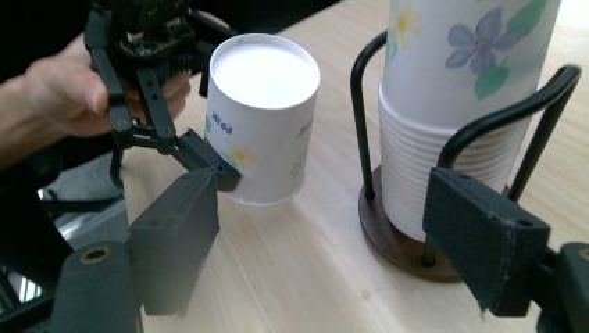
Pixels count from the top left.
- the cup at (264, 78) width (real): 55 millimeters.
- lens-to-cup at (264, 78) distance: 149 millimeters.
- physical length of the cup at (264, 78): 98 millimeters.
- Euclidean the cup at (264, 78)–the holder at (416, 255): 146 millimeters.
